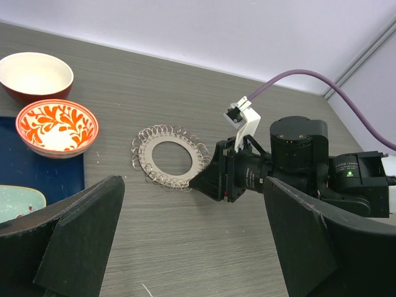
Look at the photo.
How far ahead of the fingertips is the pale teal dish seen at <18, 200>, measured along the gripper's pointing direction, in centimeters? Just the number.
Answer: 7.5
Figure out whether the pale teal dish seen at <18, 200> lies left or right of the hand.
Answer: left
